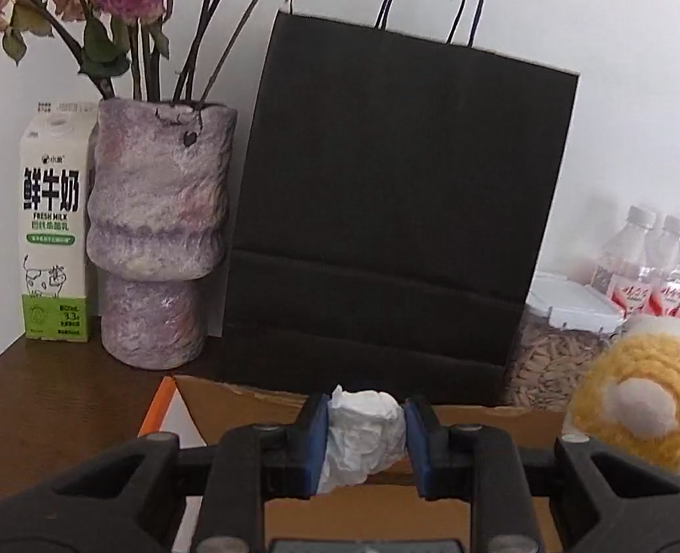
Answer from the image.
Tell me how far into the scene the tissue wad at (364, 436) sits, measured from the camera. Answer: Approx. 5.0 inches.
Work out how far point (598, 227) is from the camera's viewpoint. Answer: Approx. 20.3 inches.
Which is closer to where the photo was taken from, point (518, 165) or point (658, 107)? Answer: Point (518, 165).
Could you estimate how far point (673, 463) is from the camera? Answer: Approx. 5.0 inches.
In this picture, how far from the camera is point (503, 538)? Answer: Approx. 2.4 inches.
How far away from the viewer does point (354, 83) sit? Answer: Approx. 14.7 inches.
